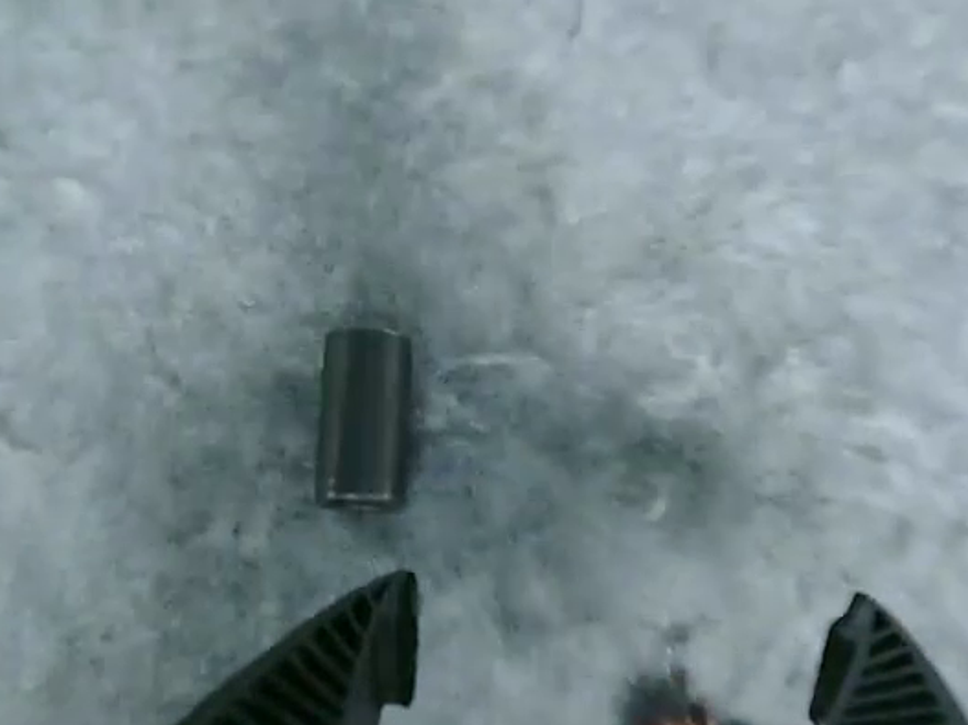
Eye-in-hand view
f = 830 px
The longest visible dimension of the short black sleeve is 35 mm.
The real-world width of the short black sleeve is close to 18 mm.
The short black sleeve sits 156 mm from the camera.
